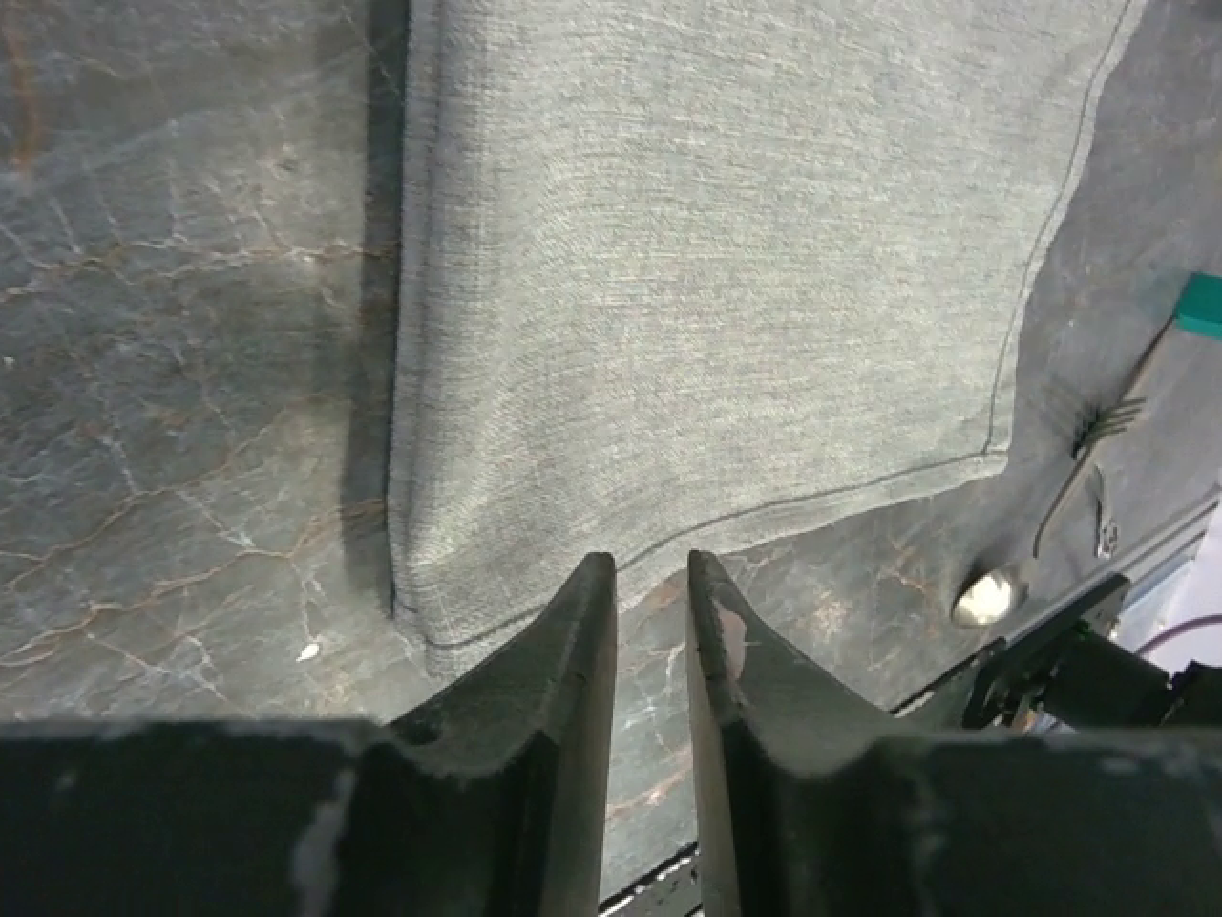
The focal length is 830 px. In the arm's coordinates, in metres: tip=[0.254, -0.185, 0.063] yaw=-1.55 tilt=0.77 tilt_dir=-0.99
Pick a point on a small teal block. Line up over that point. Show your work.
Small teal block: at (1215, 297)
Going straight down, the gripper lands at: (503, 461)
Error right in the image ≈ 0.427 m
Error up in the image ≈ -0.048 m (as if seen from straight overhead; perspective puts the point's pixel above the landing spot)
Image right, in the arm's axes = (cos(yaw), sin(yaw)) = (cos(-1.55), sin(-1.55)) = (0.021, -1.000)
Image up, in the arm's axes = (-sin(yaw), cos(yaw)) = (1.000, 0.021)
Move = error right · image right + error up · image up = 0.427 · (0.021, -1.000) + (-0.048) · (1.000, 0.021) = (-0.039, -0.428) m
New position = tip + move = (0.254, -0.185) + (-0.039, -0.428) = (0.215, -0.613) m
Distance to move = √((-0.039)² + (-0.428)²) = 0.430 m
Lined up already (within 0.02 m)? 0.430 ≥ 0.02, so no
